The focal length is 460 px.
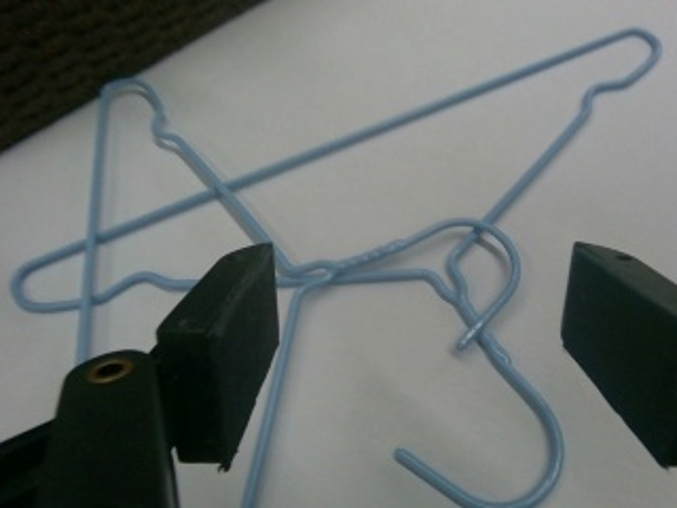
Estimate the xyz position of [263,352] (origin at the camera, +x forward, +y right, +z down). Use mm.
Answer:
(92, -15, 19)

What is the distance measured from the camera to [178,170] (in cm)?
27.9

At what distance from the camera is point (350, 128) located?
0.897ft

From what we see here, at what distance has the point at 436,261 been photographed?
0.213 m

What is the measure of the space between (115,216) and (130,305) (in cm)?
6.2

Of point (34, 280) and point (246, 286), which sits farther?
point (34, 280)

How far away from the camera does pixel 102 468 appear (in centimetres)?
5.3

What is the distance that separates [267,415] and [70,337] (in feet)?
0.357

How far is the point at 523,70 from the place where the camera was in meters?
0.274

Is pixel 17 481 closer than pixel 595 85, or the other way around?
pixel 17 481

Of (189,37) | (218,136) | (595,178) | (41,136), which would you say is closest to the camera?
(595,178)

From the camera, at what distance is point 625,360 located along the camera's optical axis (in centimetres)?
7.8

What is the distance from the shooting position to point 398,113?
27.3 centimetres

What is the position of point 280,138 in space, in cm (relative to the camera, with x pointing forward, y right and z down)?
(27.9, -3.4, -6.9)

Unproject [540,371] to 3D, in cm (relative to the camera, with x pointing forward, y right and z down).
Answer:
(17.7, 8.1, 4.7)

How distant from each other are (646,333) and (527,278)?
0.434 ft

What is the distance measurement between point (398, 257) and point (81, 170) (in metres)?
0.207

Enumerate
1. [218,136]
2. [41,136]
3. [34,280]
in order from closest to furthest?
[34,280] → [218,136] → [41,136]

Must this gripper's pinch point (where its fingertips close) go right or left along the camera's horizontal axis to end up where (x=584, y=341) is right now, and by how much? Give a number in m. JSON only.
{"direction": "right", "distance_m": 0.032}

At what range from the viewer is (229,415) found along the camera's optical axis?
7.5 centimetres

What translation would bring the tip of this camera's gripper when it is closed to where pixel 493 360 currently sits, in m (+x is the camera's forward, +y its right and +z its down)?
(0.071, 0.045, 0.035)

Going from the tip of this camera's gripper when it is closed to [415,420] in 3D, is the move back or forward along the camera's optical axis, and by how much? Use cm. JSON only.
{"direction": "forward", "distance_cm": 6.5}

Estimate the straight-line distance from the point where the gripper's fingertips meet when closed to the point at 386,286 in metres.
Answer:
0.100

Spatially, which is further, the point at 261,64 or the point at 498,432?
the point at 261,64

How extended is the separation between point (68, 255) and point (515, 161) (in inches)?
9.58

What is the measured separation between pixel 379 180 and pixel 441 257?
2.30 inches

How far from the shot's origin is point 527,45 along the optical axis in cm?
28.8
